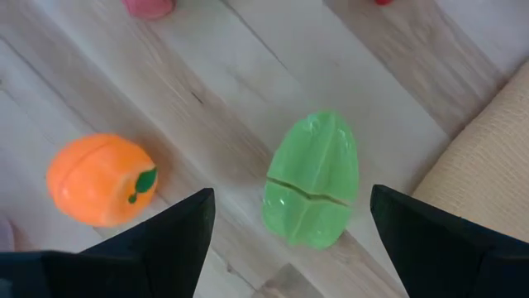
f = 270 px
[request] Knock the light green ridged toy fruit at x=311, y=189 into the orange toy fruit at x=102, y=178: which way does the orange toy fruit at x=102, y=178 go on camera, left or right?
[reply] left
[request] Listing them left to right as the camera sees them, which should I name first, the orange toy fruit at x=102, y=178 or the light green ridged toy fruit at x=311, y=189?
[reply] the orange toy fruit
